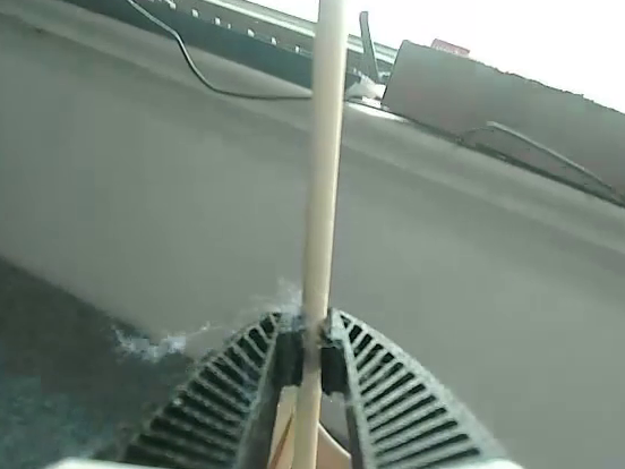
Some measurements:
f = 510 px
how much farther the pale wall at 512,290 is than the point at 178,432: 27.8 cm
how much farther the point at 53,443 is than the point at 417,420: 27.0 cm
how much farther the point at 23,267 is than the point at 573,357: 19.1 cm
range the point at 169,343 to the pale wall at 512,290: 31.7 cm
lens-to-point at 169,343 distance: 49.8 cm
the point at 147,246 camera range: 48.4 cm
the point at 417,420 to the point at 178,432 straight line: 4.0 cm
